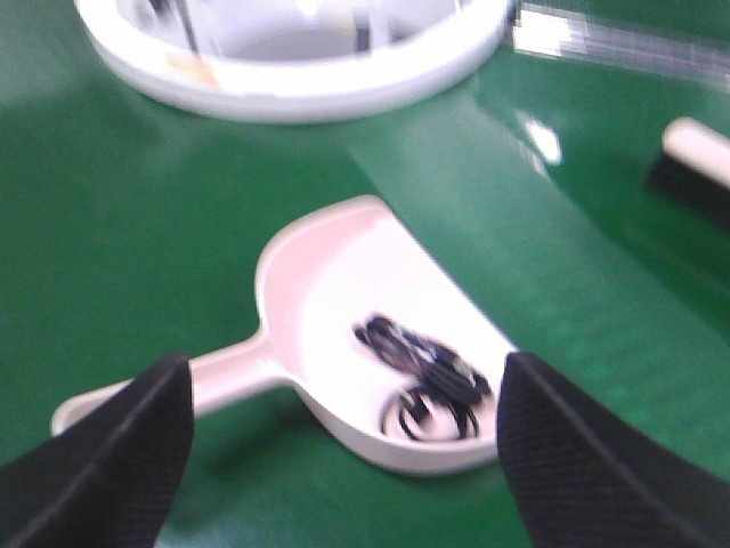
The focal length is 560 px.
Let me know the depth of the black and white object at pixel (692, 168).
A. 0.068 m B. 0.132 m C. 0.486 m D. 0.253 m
C
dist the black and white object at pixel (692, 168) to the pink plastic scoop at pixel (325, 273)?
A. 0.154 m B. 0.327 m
B
